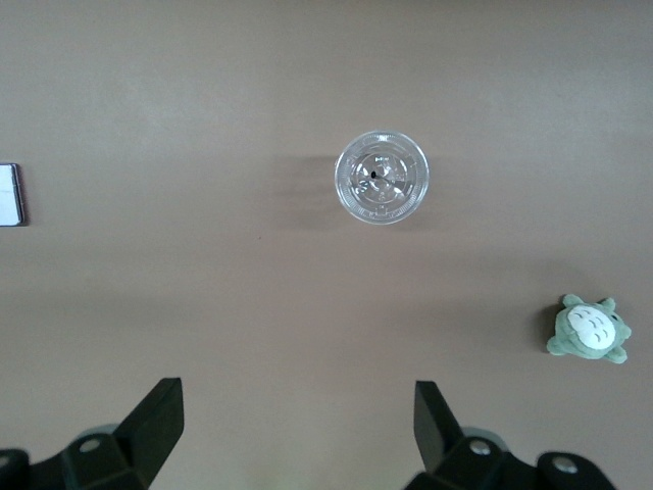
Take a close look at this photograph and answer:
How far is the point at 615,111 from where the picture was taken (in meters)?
0.535

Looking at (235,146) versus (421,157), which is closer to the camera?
(421,157)

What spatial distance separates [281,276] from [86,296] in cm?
29.8

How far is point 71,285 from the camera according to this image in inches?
23.14

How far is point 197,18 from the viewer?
1.686 feet

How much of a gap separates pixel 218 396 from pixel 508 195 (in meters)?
0.535

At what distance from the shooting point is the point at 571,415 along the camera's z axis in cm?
62.9

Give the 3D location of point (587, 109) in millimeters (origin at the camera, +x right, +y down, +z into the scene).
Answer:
(353, -187, 535)

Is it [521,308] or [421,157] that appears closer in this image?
[421,157]

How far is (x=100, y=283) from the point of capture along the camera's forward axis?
58.7 centimetres

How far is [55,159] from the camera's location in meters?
0.551

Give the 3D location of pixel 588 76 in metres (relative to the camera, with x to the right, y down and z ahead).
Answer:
(0.349, -0.230, 0.526)

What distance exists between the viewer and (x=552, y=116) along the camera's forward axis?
0.537m

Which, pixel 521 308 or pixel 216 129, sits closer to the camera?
pixel 216 129

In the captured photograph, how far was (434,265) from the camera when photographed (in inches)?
22.85

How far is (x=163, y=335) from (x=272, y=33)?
18.23 inches

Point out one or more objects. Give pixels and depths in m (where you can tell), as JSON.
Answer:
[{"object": "clear cup", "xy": [380, 176]}, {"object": "grey-green plush", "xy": [589, 330], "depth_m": 0.537}]

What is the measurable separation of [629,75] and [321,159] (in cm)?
42.8
